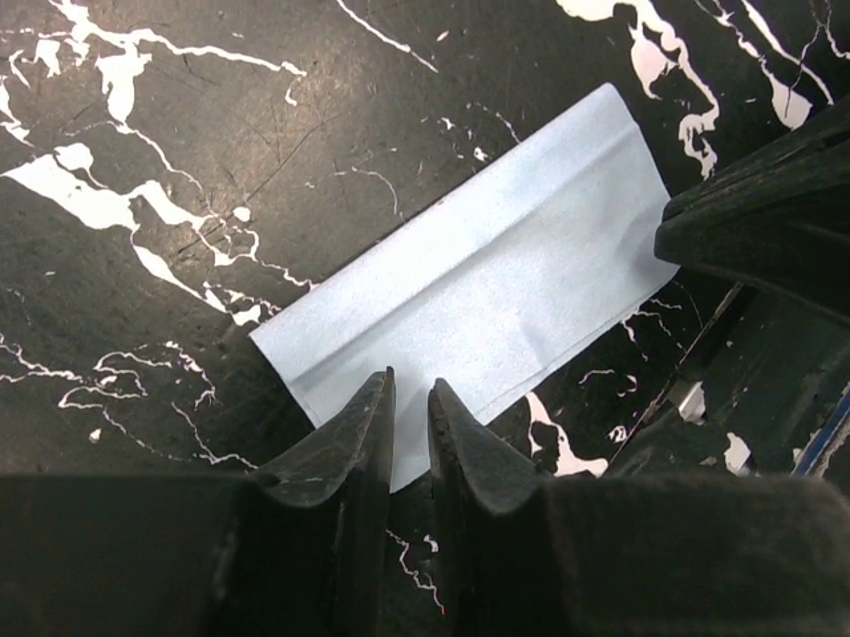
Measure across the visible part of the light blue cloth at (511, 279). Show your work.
Physical size: about 13.9 cm
Edge pixels: (312, 420), (658, 176)
Apparent size = sqrt((658 - 312)^2 + (420 - 176)^2) = 423 px
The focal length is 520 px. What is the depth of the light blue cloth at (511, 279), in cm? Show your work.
Distance from the camera = focal length * physical size / apparent size = 520 * 13.9 / 423 = 17.1 cm
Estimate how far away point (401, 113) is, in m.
0.15
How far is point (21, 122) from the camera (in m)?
0.13
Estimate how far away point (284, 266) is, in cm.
14.9
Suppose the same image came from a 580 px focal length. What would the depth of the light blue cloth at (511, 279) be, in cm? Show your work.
Distance from the camera = focal length * physical size / apparent size = 580 * 13.9 / 423 = 19.1 cm
